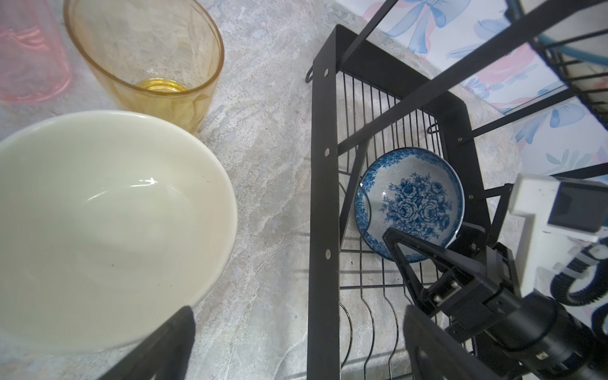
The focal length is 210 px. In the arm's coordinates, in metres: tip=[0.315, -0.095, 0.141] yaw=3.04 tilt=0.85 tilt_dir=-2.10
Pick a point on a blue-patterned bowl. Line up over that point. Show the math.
Blue-patterned bowl: pixel (409, 200)
Spot straight below the gripper: (238, 289)
Error right in the picture ≈ 0.181 m
Error up in the picture ≈ 0.089 m
Picture right, in the arm's axes = (cos(yaw), sin(yaw)) = (cos(3.04), sin(3.04)) = (-0.995, 0.101)
Picture up, in the arm's axes = (-sin(yaw), cos(yaw)) = (-0.101, -0.995)
Move = error right · picture right + error up · picture up = 0.181 · (-0.995, 0.101) + 0.089 · (-0.101, -0.995) = (-0.189, -0.070) m
Goal = tip + move = (0.315, -0.095) + (-0.189, -0.070) = (0.126, -0.165) m
Length of the move = √((-0.189)² + (-0.070)²) = 0.202 m
Already lined up (within 0.02 m)? 0.202 ≥ 0.02, so no
